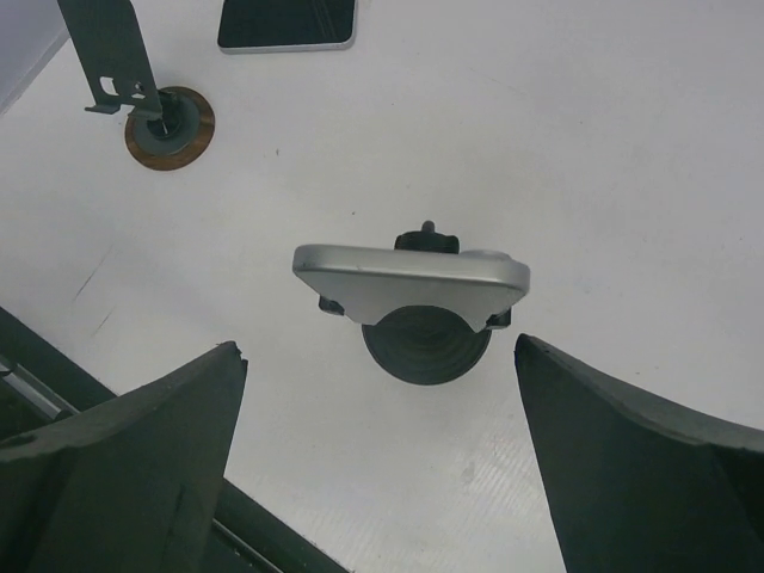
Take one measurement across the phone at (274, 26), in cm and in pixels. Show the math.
True size ≈ 14.7 cm
Edge pixels: (220, 26), (355, 26)
Size in the image = 355 - 220 = 135 px
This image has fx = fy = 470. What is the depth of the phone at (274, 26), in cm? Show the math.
Depth = focal length × true size / size in the image = 470 × 14.7 / 135 = 51.2 cm
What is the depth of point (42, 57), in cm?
52.4
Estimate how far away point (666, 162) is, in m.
0.424
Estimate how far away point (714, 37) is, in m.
0.448
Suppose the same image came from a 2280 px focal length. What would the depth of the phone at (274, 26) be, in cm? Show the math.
Depth = focal length × true size / size in the image = 2280 × 14.7 / 135 = 248.3 cm
